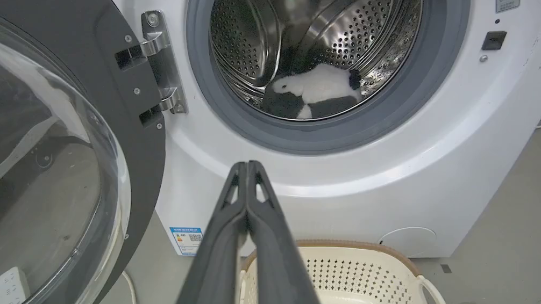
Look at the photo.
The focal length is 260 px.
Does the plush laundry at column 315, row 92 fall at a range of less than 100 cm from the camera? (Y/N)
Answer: Y
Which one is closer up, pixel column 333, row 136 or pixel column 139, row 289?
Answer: Pixel column 333, row 136 is closer to the camera.
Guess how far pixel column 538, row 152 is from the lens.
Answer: Looks like 86.5 cm.
